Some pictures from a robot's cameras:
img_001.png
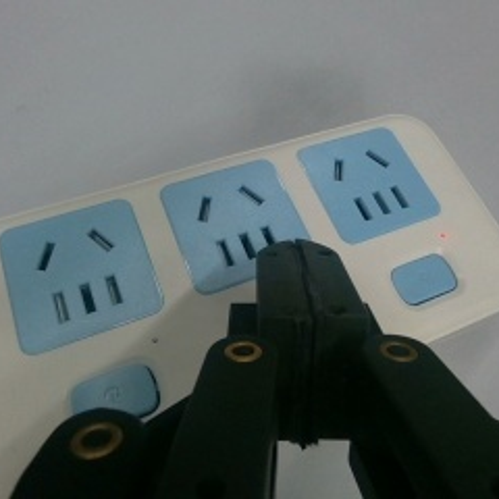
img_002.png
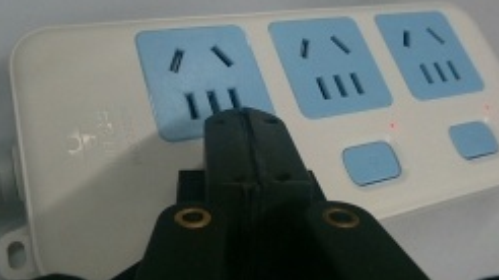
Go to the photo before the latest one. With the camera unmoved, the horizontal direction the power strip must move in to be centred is right.
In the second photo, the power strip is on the right.
